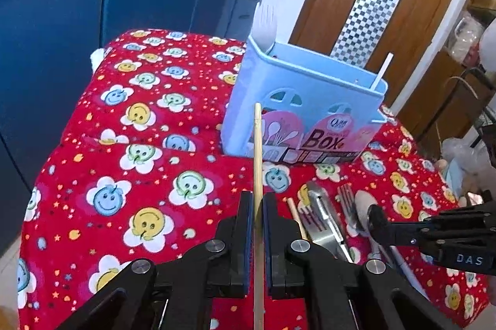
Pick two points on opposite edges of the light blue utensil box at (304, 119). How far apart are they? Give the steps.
Real size ≈ 12.6 cm
Edge pixels: (297, 162), (317, 52)
Size in pixels = √((317 − 297)² + (162 − 52)²) = 112 px
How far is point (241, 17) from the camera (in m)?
1.371
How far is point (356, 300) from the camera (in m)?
0.064
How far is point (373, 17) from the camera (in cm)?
129.5
